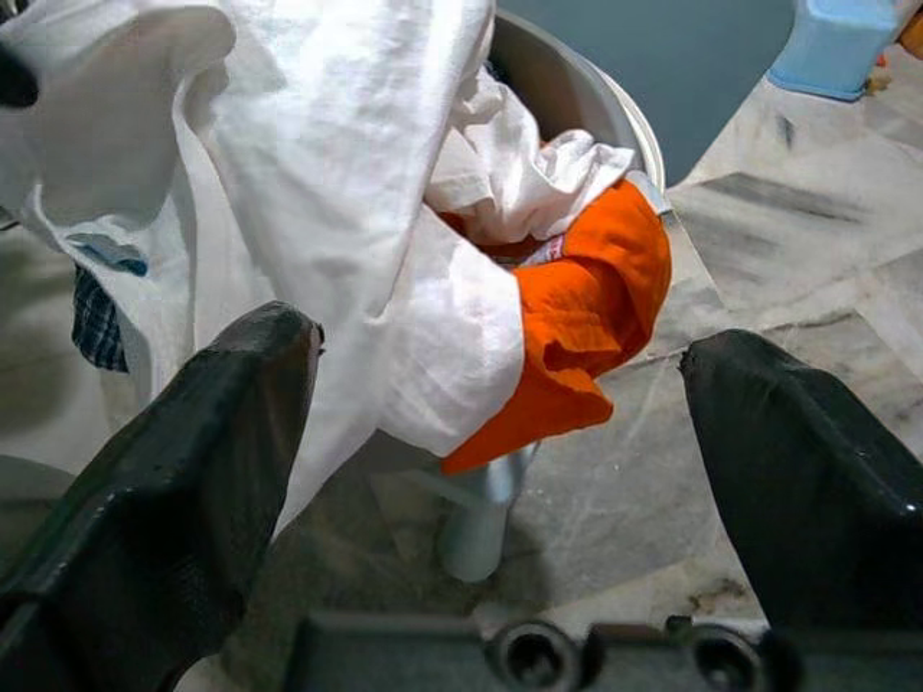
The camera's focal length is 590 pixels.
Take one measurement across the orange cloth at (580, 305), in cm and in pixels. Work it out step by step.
Physical size ~ 15.4 cm
Edge pixels: (531, 442), (626, 180)
Size in pixels = sqrt((626 - 531)**2 + (442 - 180)**2) = 279 px
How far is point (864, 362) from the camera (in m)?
1.022
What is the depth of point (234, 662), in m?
0.701
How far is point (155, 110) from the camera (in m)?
0.262
